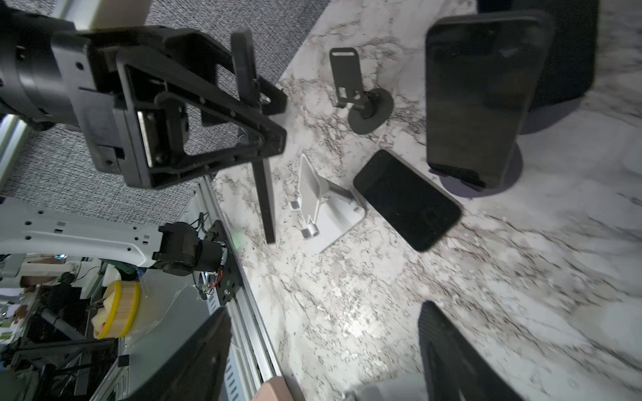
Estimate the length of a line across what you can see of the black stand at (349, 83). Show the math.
Real size ≈ 13.2 cm
Edges: (329, 56), (381, 125)
Apparent size = √((381 − 329)² + (125 − 56)²) = 86 px
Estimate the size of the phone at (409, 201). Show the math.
Real size ≈ 14.4 cm
Edges: (369, 160), (442, 234)
Apparent size = √((442 − 369)² + (234 − 160)²) = 104 px
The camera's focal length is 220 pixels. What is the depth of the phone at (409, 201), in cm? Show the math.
Distance from the camera = focal length × real size ÷ apparent size = 220 × 14.4 ÷ 104 = 30.5 cm
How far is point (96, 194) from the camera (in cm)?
61.7
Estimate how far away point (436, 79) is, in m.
0.18
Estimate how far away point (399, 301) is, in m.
0.28
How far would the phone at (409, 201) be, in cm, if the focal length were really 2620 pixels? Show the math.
Distance from the camera = focal length × real size ÷ apparent size = 2620 × 14.4 ÷ 104 = 362.8 cm
